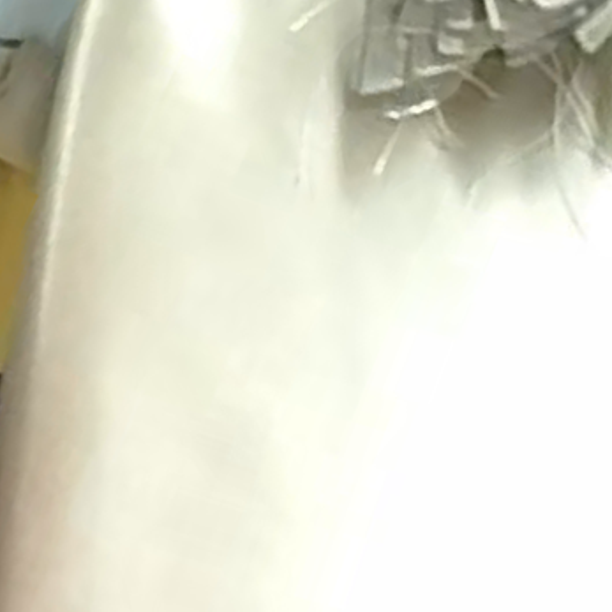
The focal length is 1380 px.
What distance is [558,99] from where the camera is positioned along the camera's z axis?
1.160 feet

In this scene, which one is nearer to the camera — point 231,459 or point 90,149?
point 231,459

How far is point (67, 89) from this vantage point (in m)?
0.38

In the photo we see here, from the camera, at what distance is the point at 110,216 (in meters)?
0.35

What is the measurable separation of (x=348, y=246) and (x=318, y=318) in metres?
0.02

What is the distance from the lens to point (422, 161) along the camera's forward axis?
0.35m

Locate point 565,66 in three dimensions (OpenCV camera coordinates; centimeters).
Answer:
(6.6, -6.1, 35.2)

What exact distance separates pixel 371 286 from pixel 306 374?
2.9 cm

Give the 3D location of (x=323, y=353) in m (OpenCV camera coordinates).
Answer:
(0.004, 0.011, 0.329)

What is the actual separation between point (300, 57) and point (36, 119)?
0.31 meters

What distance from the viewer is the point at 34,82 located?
646 millimetres

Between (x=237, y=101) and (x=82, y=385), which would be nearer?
(x=82, y=385)

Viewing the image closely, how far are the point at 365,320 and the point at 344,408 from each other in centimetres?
2.3

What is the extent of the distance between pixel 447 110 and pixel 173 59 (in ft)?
0.26

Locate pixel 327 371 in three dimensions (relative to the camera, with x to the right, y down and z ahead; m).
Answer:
(0.005, 0.015, 0.327)

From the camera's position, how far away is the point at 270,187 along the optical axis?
1.161 ft

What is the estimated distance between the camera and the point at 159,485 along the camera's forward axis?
31.2cm

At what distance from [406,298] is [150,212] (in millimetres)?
70

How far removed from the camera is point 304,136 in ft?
1.19

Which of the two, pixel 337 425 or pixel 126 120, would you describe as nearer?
pixel 337 425

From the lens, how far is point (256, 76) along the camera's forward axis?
0.37 m
